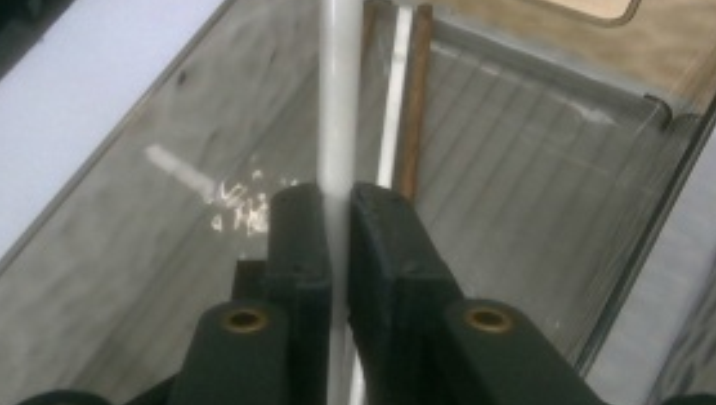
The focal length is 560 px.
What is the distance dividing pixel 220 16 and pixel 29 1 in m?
1.16

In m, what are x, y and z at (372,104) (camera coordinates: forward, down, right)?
(0.259, -0.045, 0.006)

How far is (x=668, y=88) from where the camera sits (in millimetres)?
240

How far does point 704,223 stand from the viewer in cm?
22.6

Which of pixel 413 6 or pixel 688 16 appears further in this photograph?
pixel 413 6

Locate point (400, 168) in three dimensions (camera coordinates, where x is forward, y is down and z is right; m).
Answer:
(0.244, -0.014, 0.017)

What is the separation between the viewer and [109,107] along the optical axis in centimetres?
27.9

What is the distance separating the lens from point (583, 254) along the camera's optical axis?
222 mm

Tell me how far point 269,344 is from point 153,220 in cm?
17.2

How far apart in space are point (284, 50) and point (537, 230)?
129 millimetres

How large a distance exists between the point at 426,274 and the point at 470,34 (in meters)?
0.22

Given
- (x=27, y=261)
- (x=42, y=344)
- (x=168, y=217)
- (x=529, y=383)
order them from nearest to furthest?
(x=529, y=383) < (x=27, y=261) < (x=42, y=344) < (x=168, y=217)

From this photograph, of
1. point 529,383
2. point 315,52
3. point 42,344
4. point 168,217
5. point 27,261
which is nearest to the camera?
point 529,383

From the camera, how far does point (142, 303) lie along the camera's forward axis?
0.753ft

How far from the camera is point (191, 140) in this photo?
0.22 metres

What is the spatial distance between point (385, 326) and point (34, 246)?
0.14 meters

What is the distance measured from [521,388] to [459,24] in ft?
0.78

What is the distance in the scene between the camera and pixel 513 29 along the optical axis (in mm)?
260

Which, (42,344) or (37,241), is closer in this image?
(37,241)

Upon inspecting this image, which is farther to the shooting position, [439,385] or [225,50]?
[225,50]

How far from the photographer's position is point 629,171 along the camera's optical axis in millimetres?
235

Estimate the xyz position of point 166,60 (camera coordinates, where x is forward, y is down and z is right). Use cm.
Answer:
(29.0, -7.7, -10.4)

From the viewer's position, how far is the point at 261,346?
62 millimetres
